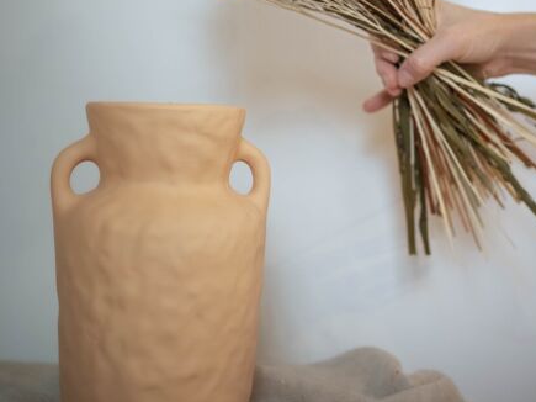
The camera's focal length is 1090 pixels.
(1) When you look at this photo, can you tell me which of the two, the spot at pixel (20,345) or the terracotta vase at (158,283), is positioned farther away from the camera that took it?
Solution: The spot at pixel (20,345).
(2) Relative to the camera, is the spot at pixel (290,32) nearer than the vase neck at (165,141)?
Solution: No.
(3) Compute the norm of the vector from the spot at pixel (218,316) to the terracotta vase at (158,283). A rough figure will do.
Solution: About 6 cm.
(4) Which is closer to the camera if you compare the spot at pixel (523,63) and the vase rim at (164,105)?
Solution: The vase rim at (164,105).
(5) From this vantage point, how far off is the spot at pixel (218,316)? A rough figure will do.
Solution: About 86 cm.
